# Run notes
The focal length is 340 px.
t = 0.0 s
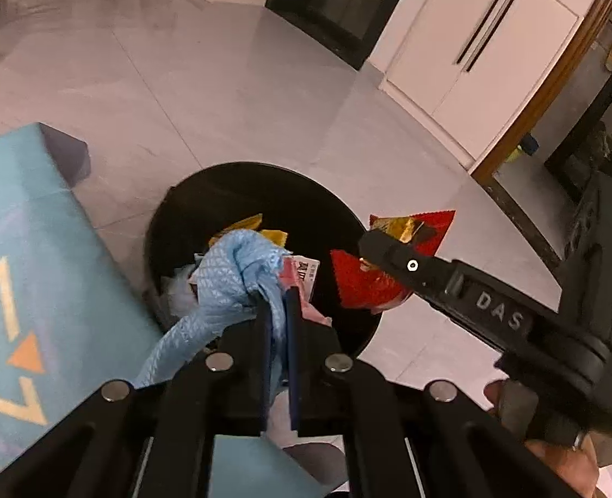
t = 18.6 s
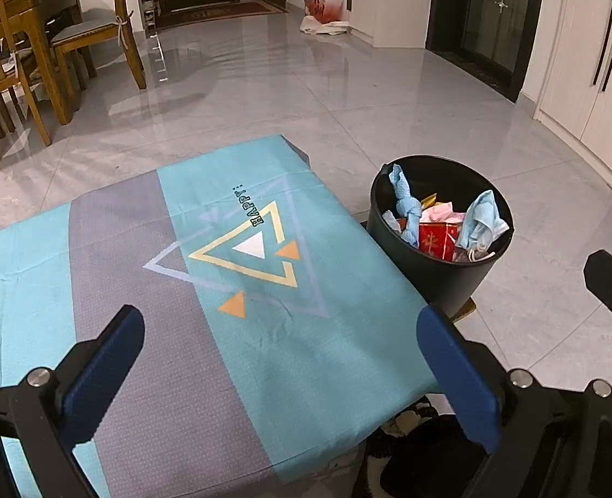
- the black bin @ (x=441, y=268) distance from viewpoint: 377 mm.
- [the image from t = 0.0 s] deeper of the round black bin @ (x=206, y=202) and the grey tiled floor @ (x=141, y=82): The grey tiled floor.
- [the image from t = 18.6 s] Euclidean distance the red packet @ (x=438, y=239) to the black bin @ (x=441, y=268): 86 mm.
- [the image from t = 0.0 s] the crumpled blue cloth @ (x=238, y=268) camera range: 126 mm.
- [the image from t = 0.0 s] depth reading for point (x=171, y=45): 1135 mm.
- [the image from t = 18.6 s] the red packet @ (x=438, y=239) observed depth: 450 mm.
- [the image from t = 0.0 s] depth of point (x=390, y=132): 1364 mm.
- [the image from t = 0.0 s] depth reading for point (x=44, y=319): 203 mm.
